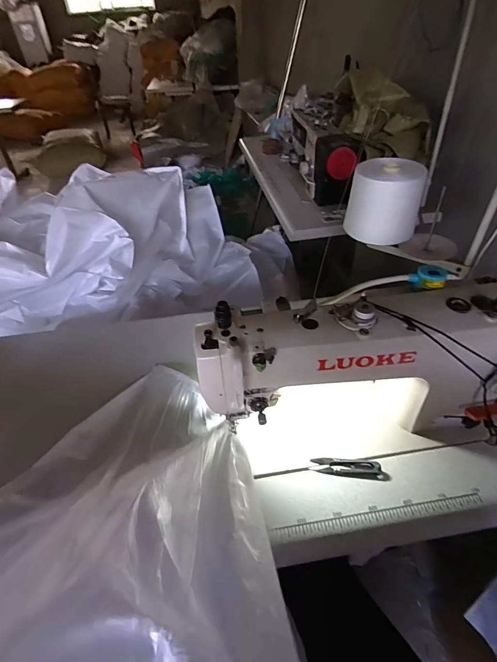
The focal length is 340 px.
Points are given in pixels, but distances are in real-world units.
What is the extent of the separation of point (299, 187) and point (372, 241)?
67.7 cm

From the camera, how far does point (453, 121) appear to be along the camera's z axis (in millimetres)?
1055

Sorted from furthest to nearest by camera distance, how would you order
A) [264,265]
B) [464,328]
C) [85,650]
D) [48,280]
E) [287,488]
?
[264,265]
[48,280]
[287,488]
[464,328]
[85,650]

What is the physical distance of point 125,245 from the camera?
1.006m

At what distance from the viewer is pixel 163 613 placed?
0.904 feet

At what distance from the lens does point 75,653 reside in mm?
234

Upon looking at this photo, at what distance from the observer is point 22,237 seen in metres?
1.150

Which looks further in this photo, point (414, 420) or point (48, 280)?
point (48, 280)

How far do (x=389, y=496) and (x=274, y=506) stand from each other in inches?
6.60

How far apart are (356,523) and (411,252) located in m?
0.681

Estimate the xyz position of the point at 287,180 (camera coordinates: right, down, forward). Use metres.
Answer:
(0.169, -0.646, 1.473)

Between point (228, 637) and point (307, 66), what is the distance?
281.4 centimetres

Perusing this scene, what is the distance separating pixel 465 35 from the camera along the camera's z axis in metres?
0.936

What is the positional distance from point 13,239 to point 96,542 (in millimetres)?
1171

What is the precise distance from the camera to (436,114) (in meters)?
1.078

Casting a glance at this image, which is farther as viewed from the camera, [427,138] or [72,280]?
[427,138]

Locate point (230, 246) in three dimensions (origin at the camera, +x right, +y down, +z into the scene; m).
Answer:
(-0.080, -0.380, 1.548)

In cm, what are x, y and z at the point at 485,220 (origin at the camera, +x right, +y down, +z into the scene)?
(49.6, -23.1, 71.9)

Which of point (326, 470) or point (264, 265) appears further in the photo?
point (264, 265)

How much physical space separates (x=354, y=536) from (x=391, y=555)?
0.644 metres

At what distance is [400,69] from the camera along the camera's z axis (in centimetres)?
108.8

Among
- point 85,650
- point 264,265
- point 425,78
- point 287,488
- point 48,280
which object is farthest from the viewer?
point 264,265

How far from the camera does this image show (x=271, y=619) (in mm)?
325
